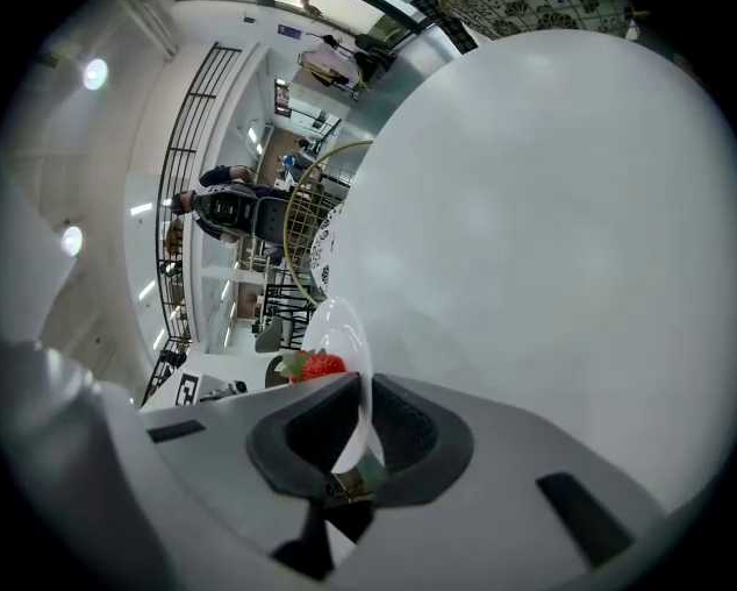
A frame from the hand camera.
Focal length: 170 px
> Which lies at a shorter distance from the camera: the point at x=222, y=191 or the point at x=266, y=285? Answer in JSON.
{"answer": "point at x=222, y=191"}
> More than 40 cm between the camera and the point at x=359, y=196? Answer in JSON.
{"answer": false}
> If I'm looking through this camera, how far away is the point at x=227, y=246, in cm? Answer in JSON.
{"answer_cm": 350.9}
